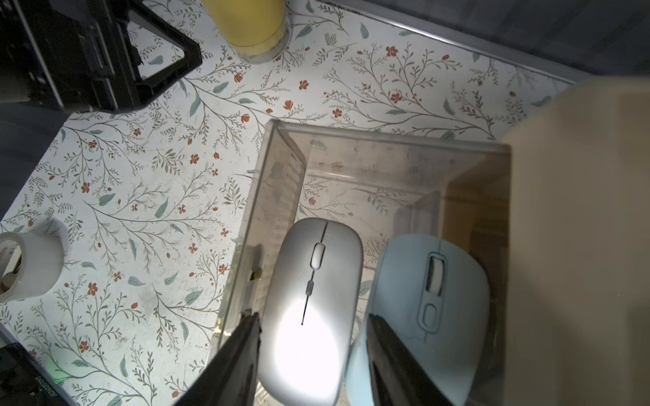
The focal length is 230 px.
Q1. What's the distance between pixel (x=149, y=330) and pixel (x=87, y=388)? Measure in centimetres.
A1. Somewhere around 12.1 centimetres.

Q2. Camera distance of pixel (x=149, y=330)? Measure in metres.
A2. Estimated at 0.335 metres.

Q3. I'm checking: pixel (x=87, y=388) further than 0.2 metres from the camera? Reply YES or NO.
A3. YES

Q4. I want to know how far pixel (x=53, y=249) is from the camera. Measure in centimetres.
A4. That's 36.8 centimetres.

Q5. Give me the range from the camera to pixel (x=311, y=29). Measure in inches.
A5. I'd say 15.1 inches.

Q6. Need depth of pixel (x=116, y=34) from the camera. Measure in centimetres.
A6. 13.0 centimetres, roughly.

